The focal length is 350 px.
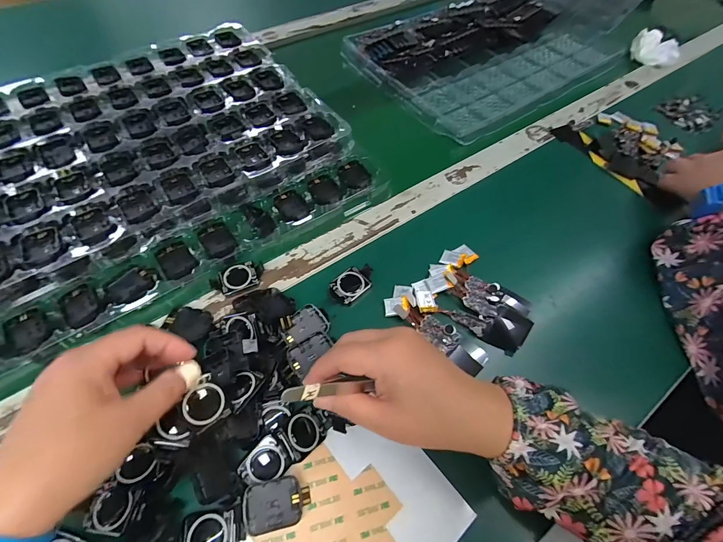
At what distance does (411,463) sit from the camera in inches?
11.62

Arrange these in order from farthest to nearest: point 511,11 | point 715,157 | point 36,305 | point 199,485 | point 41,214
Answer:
point 511,11 → point 715,157 → point 41,214 → point 36,305 → point 199,485

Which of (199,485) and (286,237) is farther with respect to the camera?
(286,237)

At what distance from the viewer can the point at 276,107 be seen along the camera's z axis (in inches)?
19.00

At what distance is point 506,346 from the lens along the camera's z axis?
13.84 inches

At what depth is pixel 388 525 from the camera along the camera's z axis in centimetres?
27.2

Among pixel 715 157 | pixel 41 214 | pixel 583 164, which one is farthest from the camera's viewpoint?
pixel 583 164

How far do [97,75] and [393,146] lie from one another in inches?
18.21

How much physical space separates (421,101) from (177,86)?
36.1cm

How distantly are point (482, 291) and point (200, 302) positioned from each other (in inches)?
11.61

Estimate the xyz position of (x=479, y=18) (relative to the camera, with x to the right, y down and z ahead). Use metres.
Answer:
(0.229, -0.488, 0.676)

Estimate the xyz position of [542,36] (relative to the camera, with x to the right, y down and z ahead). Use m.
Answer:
(0.358, -0.463, 0.692)

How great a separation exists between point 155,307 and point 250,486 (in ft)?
0.655

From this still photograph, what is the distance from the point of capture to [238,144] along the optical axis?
17.22 inches

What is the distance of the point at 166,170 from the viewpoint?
0.409m

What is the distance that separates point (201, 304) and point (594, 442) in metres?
0.350

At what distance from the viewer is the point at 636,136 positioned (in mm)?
539

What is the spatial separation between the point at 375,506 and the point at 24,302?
375 millimetres

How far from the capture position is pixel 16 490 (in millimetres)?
157

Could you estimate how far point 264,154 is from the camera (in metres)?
0.432

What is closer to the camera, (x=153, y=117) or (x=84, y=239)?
(x=84, y=239)

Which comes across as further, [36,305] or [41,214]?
[41,214]

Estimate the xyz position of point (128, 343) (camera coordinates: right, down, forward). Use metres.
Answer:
(-0.148, 0.046, 0.222)
